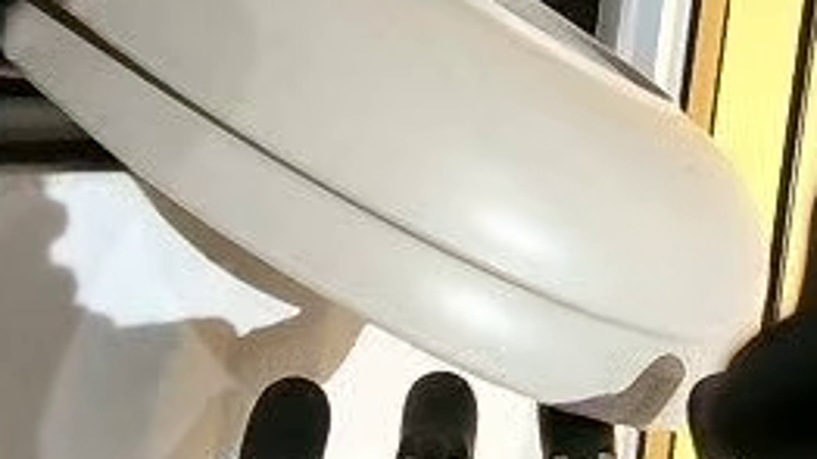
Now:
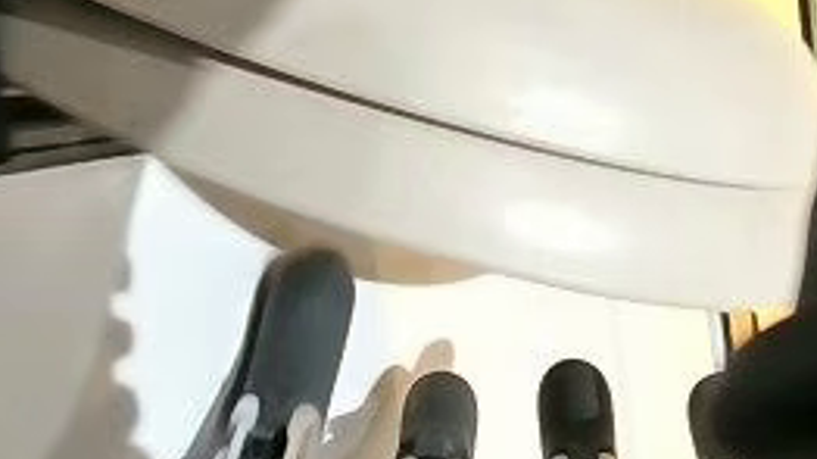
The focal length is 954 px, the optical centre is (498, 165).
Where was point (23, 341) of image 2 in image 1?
out of view
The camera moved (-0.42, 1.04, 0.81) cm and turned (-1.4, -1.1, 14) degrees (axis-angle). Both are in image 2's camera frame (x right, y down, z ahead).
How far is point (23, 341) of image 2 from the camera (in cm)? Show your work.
Same point in image 1: out of view, so can't triangulate
Estimated depth: about 13.6 cm
